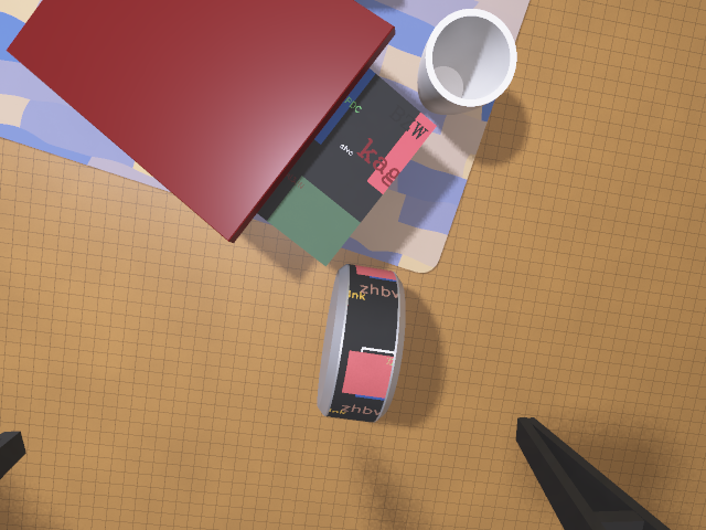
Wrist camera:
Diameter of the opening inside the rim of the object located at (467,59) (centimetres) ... 4.0 cm
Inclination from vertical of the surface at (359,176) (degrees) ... 90 deg
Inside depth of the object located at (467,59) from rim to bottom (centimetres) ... 5.1 cm
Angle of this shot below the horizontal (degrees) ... 82 deg
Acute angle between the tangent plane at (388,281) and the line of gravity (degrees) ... 22 deg
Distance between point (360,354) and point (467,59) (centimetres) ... 18.2 cm
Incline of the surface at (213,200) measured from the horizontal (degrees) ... 19 deg
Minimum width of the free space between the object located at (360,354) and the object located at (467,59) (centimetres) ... 9.3 cm
